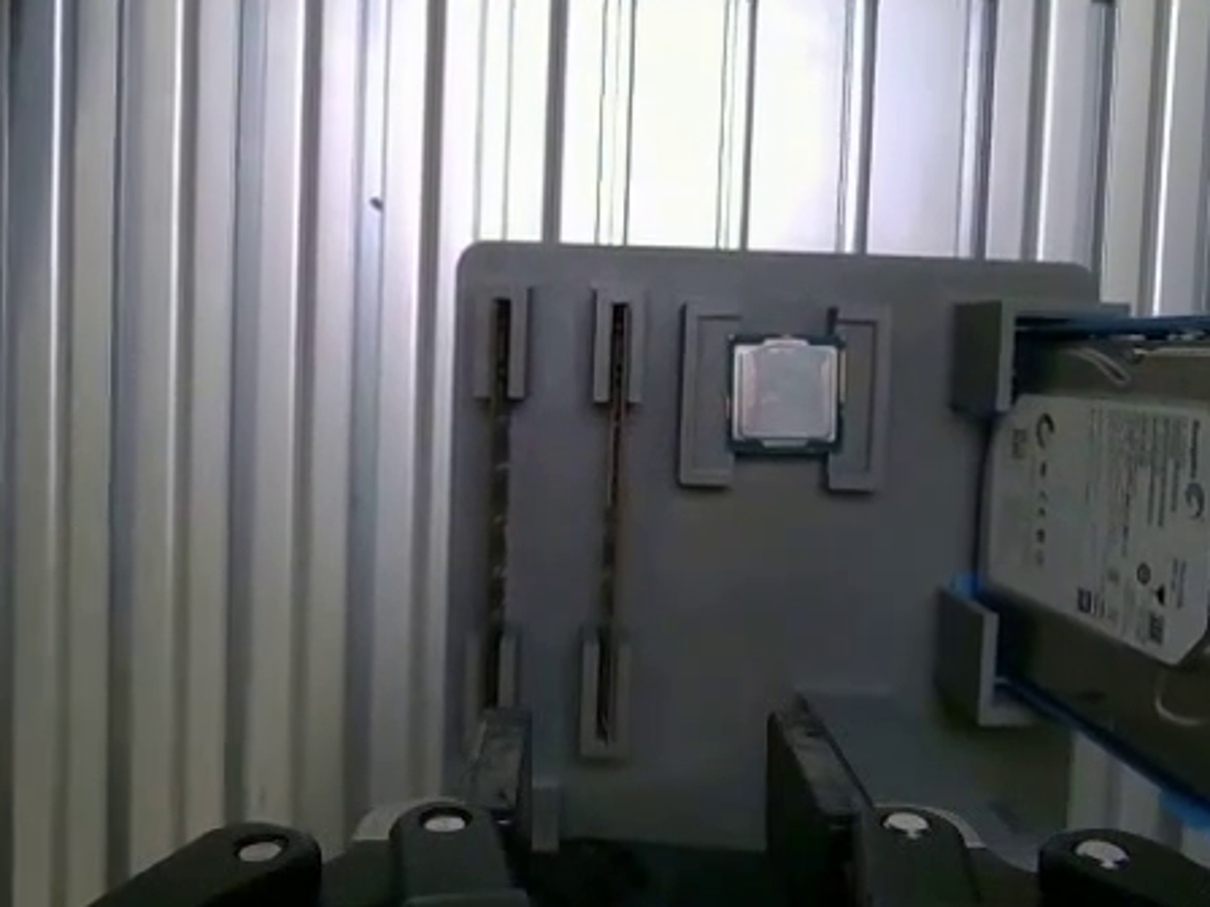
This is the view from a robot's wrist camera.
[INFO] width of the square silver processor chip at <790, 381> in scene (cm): 3.5
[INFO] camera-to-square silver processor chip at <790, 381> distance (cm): 33.3
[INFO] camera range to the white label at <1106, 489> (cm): 26.8
